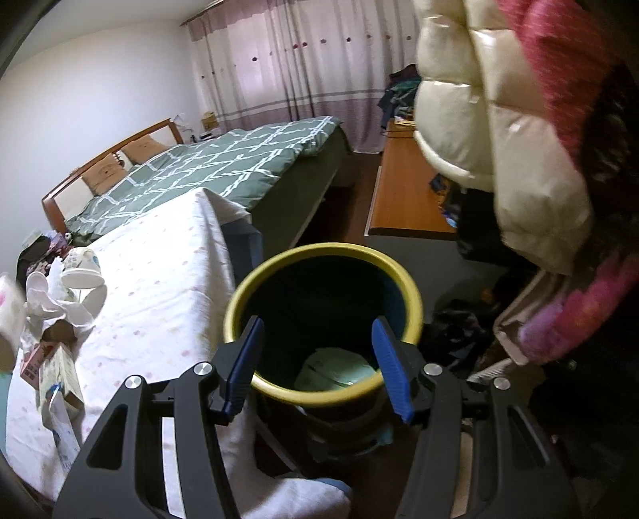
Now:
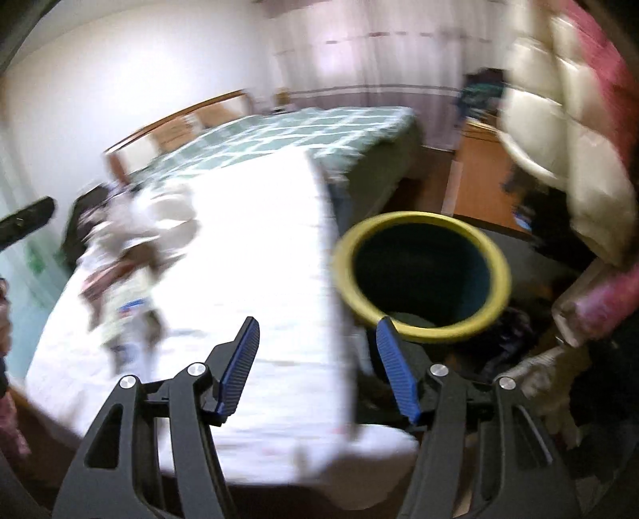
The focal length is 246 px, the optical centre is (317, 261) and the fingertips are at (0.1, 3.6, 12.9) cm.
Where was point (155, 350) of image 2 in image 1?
[80, 427]
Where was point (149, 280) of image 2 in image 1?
[67, 360]
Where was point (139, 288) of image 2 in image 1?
[58, 369]
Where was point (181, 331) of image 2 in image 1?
[94, 410]
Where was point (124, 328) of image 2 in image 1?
[51, 411]
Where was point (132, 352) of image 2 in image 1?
[62, 432]
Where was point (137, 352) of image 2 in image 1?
[65, 432]
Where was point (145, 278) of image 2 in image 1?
[64, 357]
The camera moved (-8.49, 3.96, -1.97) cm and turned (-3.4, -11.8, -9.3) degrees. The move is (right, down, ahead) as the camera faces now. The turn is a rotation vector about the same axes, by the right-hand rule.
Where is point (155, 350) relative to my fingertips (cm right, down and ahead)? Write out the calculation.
Match in image 1: (80, 427)
Lens distortion: too large to triangulate
Estimated depth ≈ 20.1 cm
Right of the camera ≈ -16.7 cm
Down from the camera ≈ 9.2 cm
From the fingertips = (right, down, depth) - fingertips = (-16.7, 9.2, 20.1) - (0.1, 3.6, 12.9) = (-16.8, 5.6, 7.2) cm
Is that point where the fingertips would close? no
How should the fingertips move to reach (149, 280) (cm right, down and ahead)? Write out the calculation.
Match in image 1: (67, 360)
Lens distortion: too large to triangulate
Estimated depth ≈ 26.8 cm
Right of the camera ≈ -22.1 cm
Down from the camera ≈ 2.6 cm
From the fingertips = (right, down, depth) - fingertips = (-22.1, 2.6, 26.8) - (0.1, 3.6, 12.9) = (-22.2, -1.0, 13.9) cm
Is that point where the fingertips would close? no
